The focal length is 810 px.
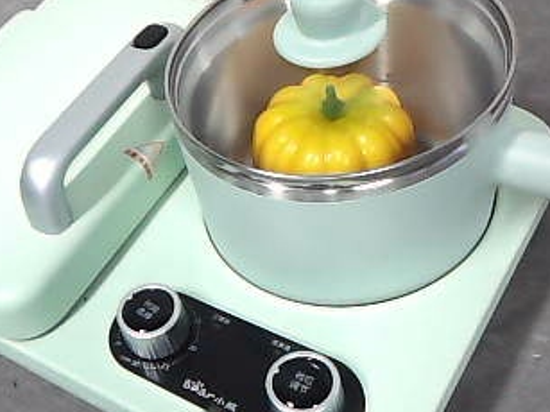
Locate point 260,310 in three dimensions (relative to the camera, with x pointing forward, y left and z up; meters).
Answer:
(0.404, 0.007, -0.053)

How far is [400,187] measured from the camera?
339 millimetres

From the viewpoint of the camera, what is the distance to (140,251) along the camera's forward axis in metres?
0.437

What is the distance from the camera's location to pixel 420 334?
385mm

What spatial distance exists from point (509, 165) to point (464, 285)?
64mm

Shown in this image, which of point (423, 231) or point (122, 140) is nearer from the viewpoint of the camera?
point (423, 231)

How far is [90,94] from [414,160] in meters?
0.180

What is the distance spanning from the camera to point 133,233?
0.445 metres

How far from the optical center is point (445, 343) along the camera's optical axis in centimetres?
38.1

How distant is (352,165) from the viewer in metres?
0.398

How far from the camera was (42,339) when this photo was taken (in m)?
0.406

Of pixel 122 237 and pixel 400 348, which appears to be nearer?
pixel 400 348

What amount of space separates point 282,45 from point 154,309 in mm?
138

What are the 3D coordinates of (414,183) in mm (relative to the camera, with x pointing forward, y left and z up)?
(341, -56, 9)

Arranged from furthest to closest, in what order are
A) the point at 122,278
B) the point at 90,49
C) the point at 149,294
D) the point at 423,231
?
the point at 90,49 > the point at 122,278 > the point at 149,294 > the point at 423,231

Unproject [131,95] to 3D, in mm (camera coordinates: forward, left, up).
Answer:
(441, 78, 61)

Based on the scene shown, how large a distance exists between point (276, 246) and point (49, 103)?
18.5 cm

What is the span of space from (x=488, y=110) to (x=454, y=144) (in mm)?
22

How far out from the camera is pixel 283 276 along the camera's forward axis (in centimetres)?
39.0

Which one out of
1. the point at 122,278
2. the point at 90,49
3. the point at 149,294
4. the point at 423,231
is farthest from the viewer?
the point at 90,49

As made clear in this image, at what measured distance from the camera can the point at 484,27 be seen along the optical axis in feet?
1.264

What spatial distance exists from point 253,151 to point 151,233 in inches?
2.92

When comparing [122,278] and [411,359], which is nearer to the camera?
[411,359]
